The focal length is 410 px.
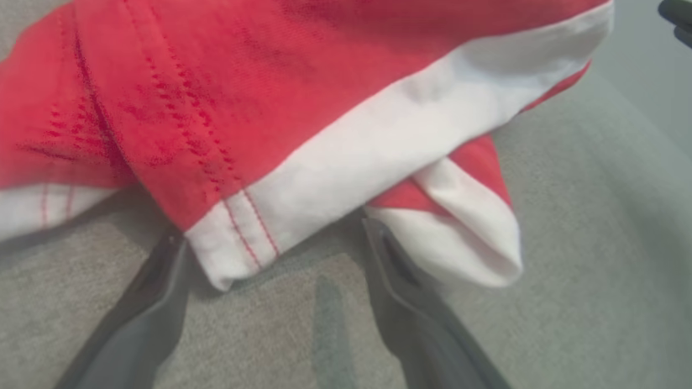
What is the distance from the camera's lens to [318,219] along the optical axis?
97 millimetres

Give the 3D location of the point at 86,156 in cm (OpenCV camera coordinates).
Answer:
(-5.6, -0.8, 8.2)

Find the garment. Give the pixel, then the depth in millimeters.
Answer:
(294, 50), 92 millimeters

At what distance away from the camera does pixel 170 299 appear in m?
0.077

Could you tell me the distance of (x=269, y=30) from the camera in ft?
0.293

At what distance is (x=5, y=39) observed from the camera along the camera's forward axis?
4.28 inches

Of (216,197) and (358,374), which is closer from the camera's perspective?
(216,197)

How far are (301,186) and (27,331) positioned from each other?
67 mm

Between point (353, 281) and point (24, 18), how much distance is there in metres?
0.136

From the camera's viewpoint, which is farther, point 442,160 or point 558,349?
point 558,349

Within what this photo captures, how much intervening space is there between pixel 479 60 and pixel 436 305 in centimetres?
7.0

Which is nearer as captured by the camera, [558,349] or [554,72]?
[554,72]

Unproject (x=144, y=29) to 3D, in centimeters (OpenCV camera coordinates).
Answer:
(-4.3, -3.5, 8.2)

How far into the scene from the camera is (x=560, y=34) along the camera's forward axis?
124 mm

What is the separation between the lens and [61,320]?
3.33 inches

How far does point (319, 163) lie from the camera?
95 millimetres

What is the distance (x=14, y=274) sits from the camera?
0.274ft

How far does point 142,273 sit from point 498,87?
0.106 meters
